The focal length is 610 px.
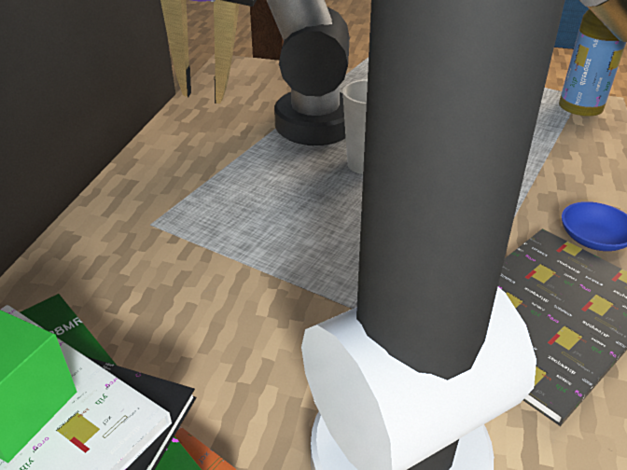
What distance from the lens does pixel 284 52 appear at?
0.758 m

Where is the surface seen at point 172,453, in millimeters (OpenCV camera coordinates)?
(-92, 142, 398)

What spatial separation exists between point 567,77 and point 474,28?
0.764m

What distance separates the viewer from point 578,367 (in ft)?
1.715

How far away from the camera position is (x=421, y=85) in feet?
0.788

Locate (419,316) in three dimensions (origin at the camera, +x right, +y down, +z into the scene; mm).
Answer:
(54, 42, 311)

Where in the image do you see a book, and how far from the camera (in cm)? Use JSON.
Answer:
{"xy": [574, 317], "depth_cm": 56.9}

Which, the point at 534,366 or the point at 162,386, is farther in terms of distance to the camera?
the point at 162,386

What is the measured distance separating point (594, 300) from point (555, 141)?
32.9 centimetres

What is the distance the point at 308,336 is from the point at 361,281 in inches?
2.68

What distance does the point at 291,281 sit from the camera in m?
0.621

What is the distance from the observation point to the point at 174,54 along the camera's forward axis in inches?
21.71

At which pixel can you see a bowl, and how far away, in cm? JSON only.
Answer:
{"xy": [599, 226], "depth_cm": 69.0}

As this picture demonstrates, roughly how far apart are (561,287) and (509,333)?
10.66 inches

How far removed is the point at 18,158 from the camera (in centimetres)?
76.1

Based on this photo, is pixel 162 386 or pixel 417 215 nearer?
pixel 417 215

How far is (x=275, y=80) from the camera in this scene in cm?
99.3

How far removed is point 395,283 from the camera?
1.002ft

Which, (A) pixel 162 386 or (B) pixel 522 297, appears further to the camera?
(B) pixel 522 297
